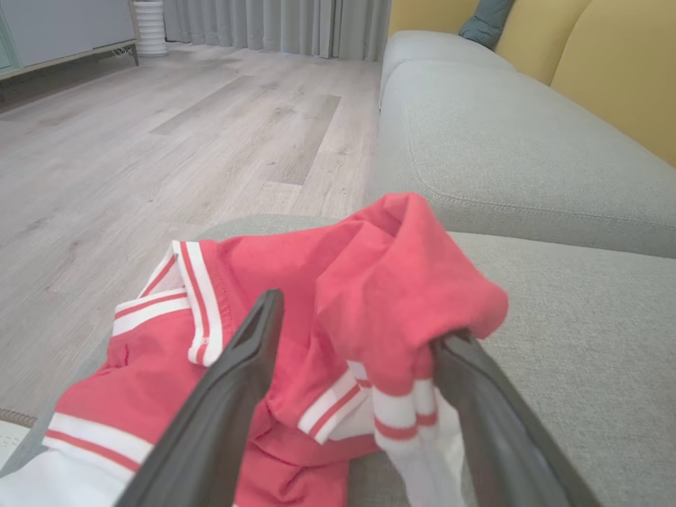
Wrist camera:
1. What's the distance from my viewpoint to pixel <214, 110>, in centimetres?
About 176.7 centimetres.
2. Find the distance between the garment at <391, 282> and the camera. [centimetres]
About 9.4 centimetres.
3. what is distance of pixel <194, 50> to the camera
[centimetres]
About 300.7 centimetres.
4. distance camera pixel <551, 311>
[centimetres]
About 25.4 centimetres.
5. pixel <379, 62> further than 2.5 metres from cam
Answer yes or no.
Yes.
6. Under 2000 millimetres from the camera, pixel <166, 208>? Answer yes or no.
Yes.
